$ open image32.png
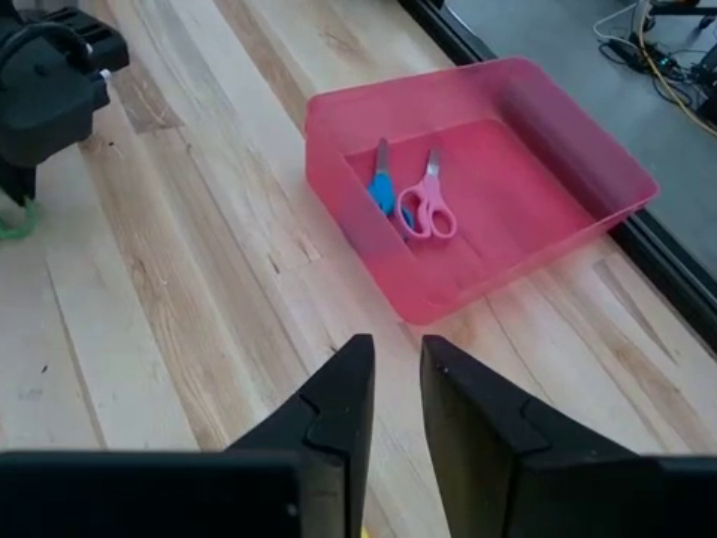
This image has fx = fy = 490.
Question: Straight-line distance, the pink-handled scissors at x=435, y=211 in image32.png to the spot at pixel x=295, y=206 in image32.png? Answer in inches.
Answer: About 4.7 inches

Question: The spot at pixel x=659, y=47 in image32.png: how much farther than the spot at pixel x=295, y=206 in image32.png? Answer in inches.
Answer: About 94.8 inches

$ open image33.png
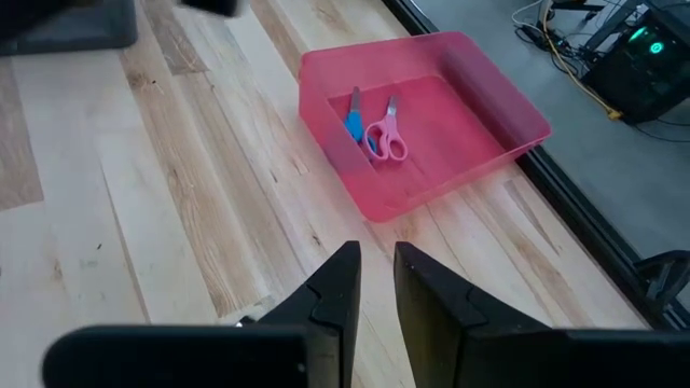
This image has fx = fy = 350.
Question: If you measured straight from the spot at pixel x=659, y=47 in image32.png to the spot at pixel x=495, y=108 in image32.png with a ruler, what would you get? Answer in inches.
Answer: About 118.2 inches

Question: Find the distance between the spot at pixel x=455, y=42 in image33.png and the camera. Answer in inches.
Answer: About 18.5 inches

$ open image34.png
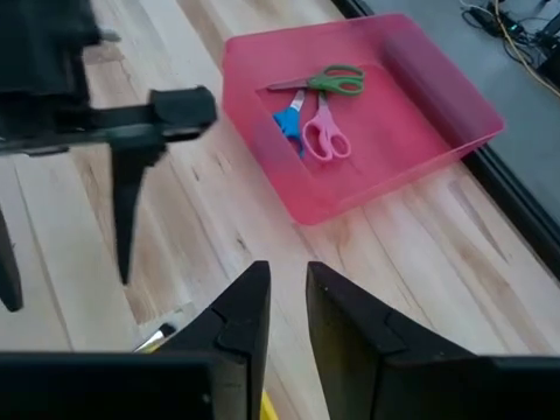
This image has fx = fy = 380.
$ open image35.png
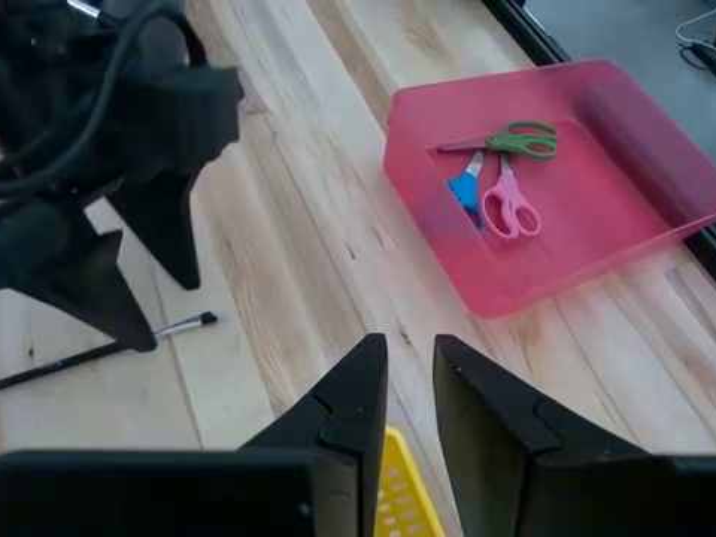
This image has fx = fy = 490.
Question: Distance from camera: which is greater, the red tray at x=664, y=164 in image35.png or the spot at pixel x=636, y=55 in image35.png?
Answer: The spot at pixel x=636, y=55 in image35.png

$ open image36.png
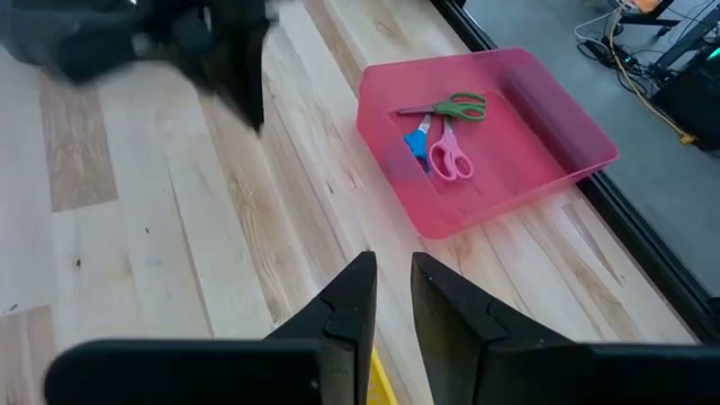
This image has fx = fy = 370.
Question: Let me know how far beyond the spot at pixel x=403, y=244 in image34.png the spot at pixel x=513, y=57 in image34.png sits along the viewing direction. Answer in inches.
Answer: About 86.0 inches

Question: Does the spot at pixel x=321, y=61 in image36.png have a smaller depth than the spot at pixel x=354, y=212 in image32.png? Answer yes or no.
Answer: No

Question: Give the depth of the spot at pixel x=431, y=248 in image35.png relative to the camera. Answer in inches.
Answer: About 15.3 inches

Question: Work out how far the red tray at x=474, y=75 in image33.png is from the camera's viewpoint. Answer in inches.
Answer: About 18.7 inches

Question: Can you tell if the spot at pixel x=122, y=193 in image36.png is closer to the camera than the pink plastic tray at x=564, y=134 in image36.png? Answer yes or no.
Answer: Yes

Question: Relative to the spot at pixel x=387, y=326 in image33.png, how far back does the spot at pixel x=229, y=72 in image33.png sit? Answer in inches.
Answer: About 3.9 inches

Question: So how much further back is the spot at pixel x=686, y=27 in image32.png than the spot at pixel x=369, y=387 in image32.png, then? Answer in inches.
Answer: About 116.4 inches

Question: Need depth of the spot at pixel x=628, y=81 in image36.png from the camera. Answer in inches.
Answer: About 97.5 inches

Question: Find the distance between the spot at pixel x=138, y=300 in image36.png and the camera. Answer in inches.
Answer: About 10.8 inches

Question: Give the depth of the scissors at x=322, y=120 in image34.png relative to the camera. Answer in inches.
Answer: About 16.3 inches

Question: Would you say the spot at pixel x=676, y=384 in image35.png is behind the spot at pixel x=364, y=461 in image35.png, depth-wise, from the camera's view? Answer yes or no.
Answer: Yes

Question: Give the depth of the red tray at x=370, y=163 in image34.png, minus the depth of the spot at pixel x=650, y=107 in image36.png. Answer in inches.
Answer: -78.3 inches

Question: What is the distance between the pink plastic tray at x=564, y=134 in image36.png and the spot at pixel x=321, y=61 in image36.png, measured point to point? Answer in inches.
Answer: About 12.7 inches

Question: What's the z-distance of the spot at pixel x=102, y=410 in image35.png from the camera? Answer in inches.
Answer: About 11.1 inches

